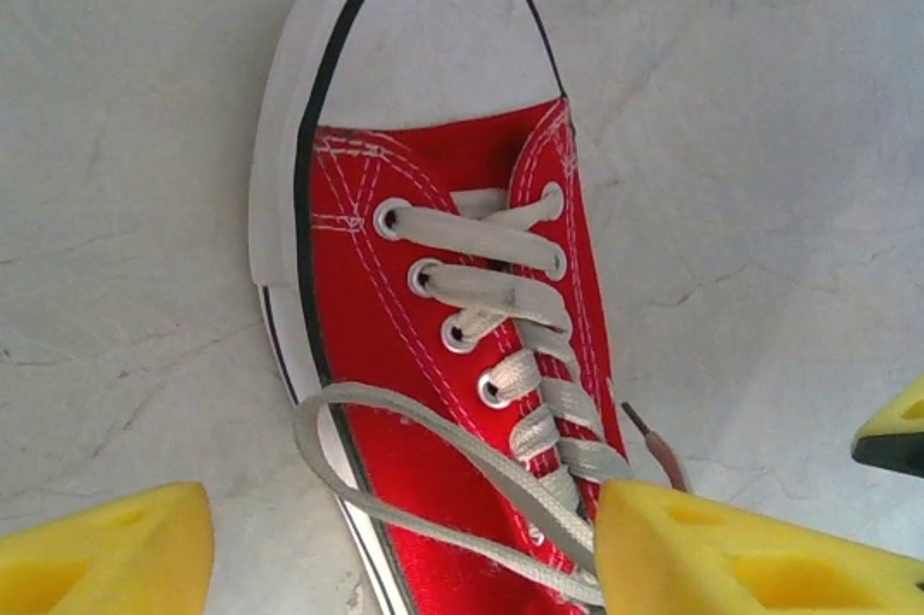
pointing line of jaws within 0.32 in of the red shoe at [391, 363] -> no
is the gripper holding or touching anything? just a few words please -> not clearly holding anything, maybe touching the shoe
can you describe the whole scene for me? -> a red canvas sneaker with a white toe cap and pale laces lies on a light grey, marbled-looking surface with fine cracks or veins. yellow gripper fingers come in from the bottom of the view, and another bit of yellow with a dark edge shows at the right.
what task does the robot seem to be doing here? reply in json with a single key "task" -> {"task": "probably reaching for a lace-up sneaker, maybe to pick it up or work on its laces"}
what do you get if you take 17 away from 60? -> taking 17 away from 60 leaves 43.
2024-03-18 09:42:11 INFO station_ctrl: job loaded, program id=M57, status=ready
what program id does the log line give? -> the program id in the log line is M57.
